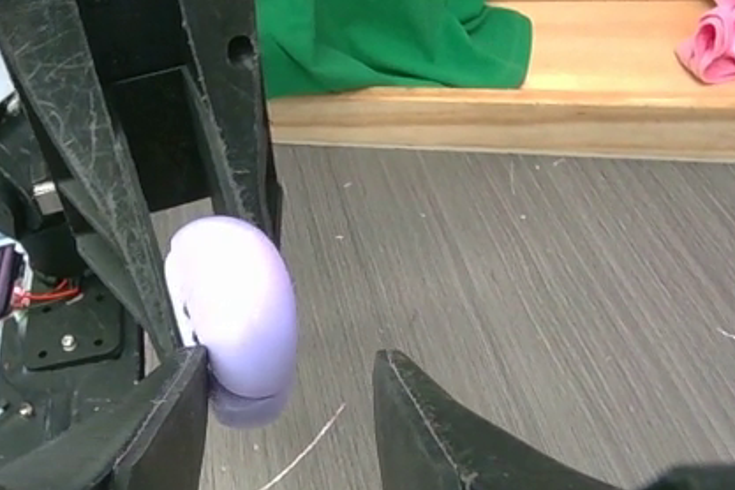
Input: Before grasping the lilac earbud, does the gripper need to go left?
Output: yes
